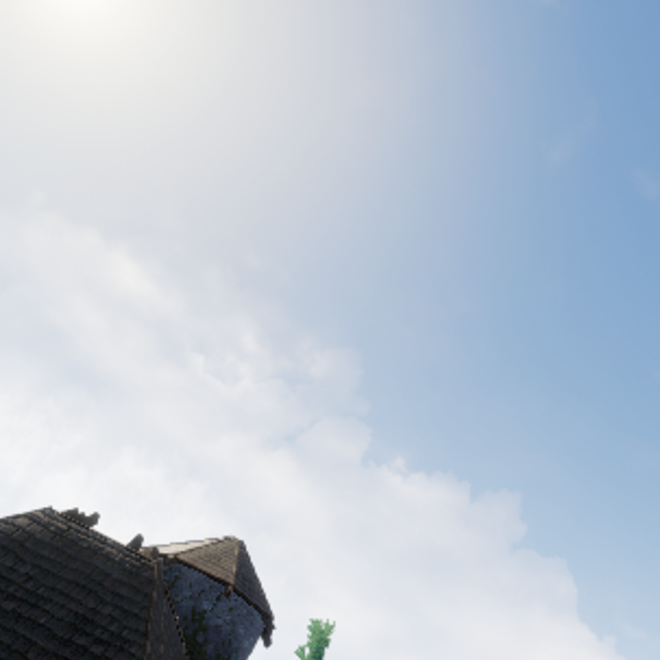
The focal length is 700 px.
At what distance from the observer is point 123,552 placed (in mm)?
17790

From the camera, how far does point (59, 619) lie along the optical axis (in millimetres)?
15846

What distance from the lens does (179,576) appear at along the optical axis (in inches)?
1109

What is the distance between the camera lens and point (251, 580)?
2962 cm

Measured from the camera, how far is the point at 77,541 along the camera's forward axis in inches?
699

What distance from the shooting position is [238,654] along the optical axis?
28.2 m

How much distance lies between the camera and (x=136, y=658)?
15.4m

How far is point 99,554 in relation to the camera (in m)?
17.6
